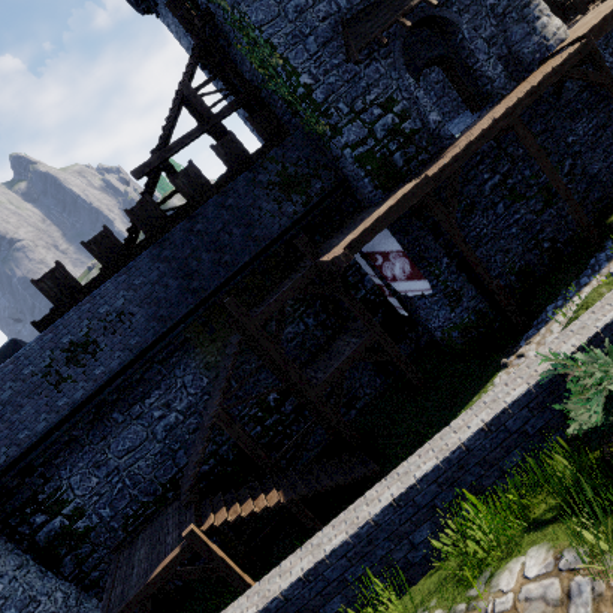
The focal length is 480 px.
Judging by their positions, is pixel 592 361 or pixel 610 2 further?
pixel 610 2

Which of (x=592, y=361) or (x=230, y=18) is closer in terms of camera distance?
(x=592, y=361)

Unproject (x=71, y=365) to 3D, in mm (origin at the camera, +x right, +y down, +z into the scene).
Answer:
(-7920, 1973, 16767)

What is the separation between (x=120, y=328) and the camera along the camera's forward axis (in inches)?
675

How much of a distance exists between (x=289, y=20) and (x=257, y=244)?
7.84 meters

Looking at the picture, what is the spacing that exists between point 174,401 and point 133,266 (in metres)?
5.13

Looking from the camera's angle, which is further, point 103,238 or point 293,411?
point 293,411

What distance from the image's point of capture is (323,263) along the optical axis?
49.9 ft

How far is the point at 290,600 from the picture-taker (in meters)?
6.25

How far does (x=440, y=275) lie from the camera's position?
16591 millimetres

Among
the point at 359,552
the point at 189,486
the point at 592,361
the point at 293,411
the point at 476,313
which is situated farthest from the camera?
the point at 293,411

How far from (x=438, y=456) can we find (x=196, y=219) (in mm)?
13918

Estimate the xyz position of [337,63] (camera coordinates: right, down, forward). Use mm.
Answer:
(1104, -8590, 16611)

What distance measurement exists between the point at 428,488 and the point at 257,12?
16061 mm

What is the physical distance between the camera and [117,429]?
17.7 m

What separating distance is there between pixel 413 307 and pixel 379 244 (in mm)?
5603

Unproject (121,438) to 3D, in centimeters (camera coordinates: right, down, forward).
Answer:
(-656, 471, 1770)

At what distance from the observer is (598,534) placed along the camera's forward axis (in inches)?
143

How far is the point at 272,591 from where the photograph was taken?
6347 millimetres

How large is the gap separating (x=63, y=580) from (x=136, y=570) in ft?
14.4

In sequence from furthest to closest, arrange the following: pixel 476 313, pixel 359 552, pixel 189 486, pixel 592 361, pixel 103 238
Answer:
1. pixel 103 238
2. pixel 476 313
3. pixel 189 486
4. pixel 359 552
5. pixel 592 361

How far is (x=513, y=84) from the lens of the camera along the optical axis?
696 inches

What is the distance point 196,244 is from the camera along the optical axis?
1773cm
